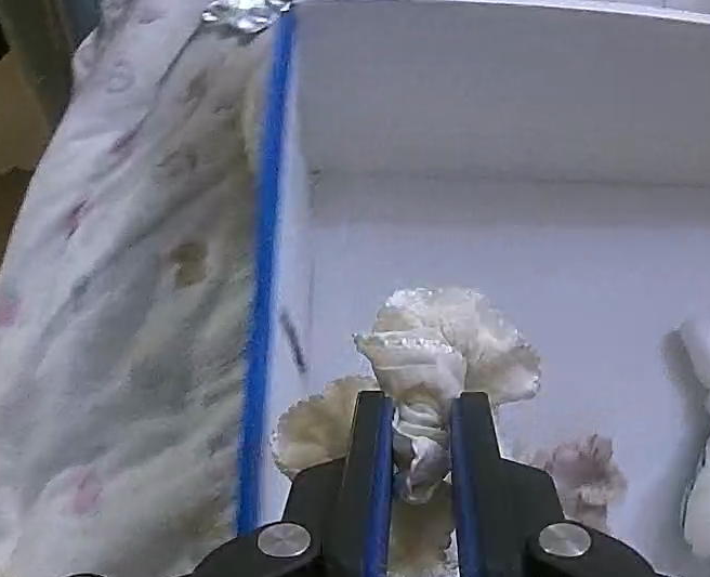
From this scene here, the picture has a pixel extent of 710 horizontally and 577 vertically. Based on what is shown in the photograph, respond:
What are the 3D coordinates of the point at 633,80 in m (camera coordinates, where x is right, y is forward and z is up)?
(0.123, 0.266, 0.091)

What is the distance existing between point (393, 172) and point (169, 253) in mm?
131

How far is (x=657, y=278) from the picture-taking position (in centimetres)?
32.0

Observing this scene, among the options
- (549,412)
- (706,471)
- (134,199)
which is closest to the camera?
(706,471)

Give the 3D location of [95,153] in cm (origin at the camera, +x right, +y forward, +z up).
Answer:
(-16.6, 39.6, 8.3)

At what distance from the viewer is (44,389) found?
31.7cm

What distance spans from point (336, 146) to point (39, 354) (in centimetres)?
18.9

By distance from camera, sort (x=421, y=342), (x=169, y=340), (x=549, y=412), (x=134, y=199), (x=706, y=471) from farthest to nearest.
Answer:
(x=134, y=199)
(x=169, y=340)
(x=549, y=412)
(x=706, y=471)
(x=421, y=342)

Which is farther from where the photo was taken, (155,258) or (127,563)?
(155,258)

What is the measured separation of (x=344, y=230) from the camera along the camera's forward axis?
339 mm

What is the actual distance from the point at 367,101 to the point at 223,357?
0.145m

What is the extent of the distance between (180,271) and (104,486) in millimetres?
124

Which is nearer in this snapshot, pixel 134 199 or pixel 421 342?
pixel 421 342

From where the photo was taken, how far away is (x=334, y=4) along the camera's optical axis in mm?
238

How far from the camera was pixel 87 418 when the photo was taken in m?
0.313

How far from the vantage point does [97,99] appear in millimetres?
416

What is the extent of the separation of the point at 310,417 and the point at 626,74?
213mm

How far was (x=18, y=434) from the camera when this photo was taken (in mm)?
310

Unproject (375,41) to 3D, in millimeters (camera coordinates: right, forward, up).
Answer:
(7, 257, 99)

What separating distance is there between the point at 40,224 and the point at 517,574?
36.5cm

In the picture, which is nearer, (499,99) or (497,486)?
(497,486)

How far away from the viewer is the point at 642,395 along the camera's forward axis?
0.297 metres

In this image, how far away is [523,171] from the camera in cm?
33.7
